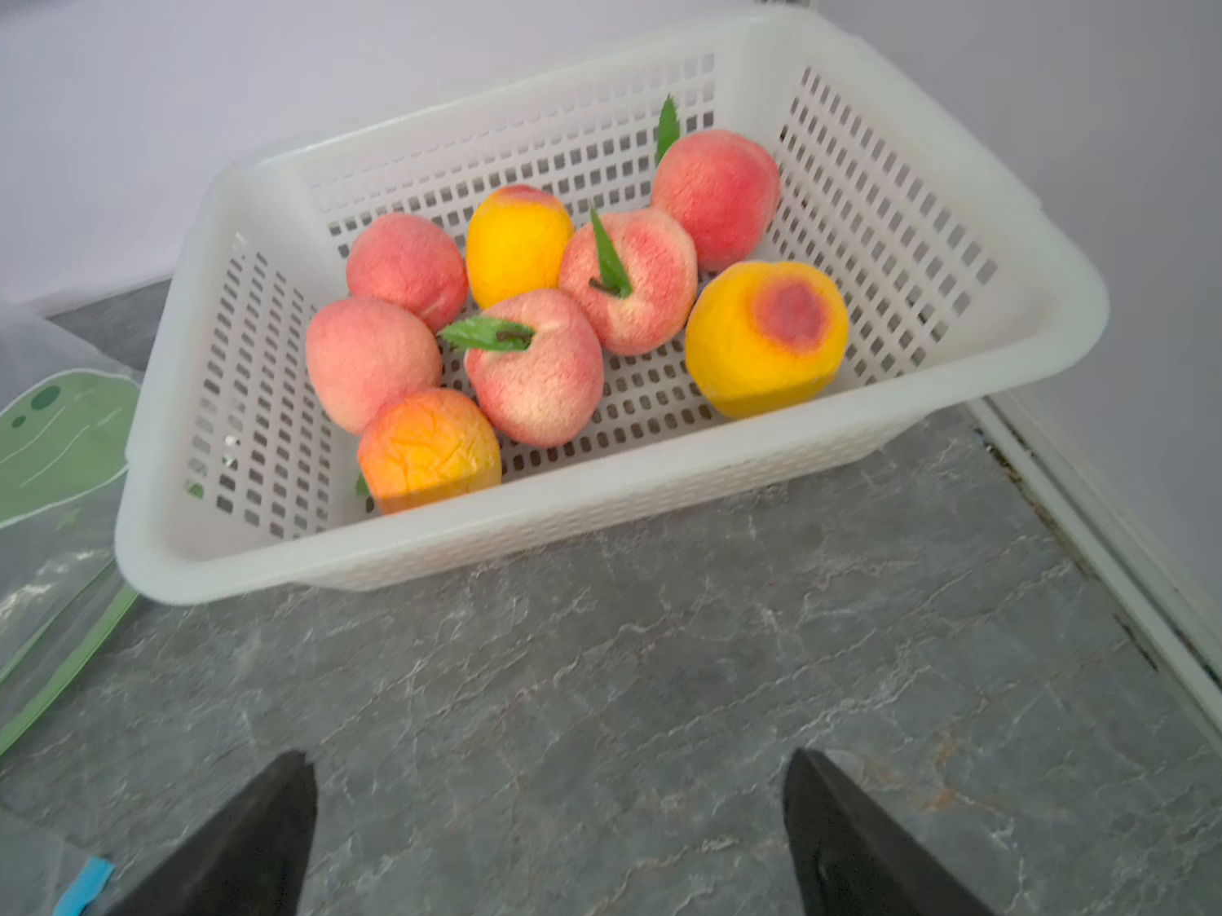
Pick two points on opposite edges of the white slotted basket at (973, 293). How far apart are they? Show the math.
Physical span ≈ 36.2 cm
Edge pixels: (137, 410), (1013, 177)
Apparent span = √((1013 − 137)² + (410 − 177)²) = 906 px
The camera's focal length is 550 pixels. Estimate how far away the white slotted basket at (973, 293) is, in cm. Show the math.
Distance = focal length × physical span / apparent span = 550 × 36.2 / 906 = 22.0 cm
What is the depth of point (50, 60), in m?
0.366
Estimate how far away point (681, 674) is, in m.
0.240
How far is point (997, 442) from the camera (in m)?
0.279
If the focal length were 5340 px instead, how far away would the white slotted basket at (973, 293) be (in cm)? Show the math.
Distance = focal length × physical span / apparent span = 5340 × 36.2 / 906 = 213.4 cm
